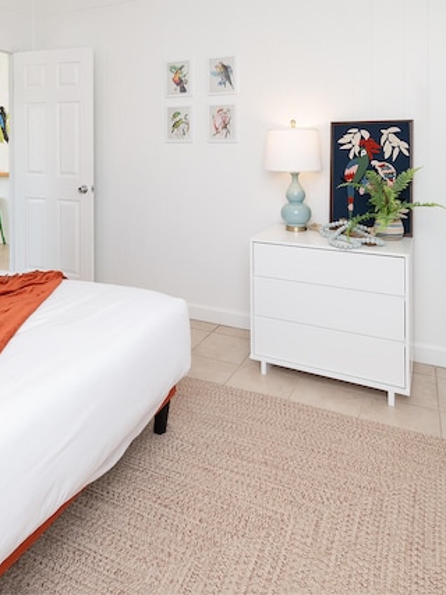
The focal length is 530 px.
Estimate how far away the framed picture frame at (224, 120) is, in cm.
375.0
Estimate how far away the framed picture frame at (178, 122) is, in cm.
393.4
